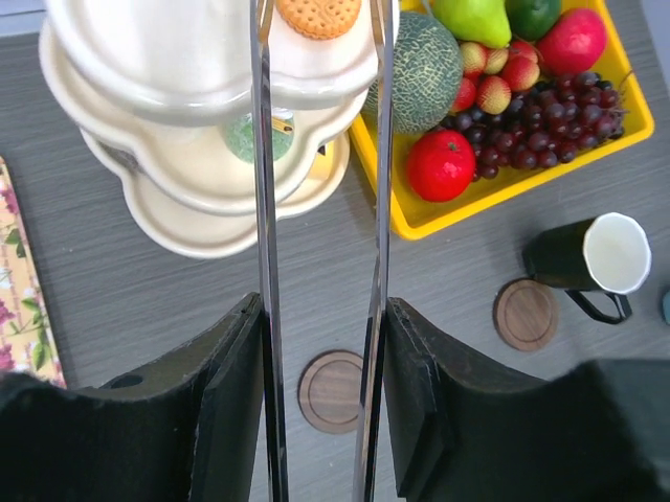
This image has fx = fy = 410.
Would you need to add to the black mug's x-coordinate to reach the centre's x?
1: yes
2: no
2

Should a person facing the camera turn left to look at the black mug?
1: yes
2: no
1

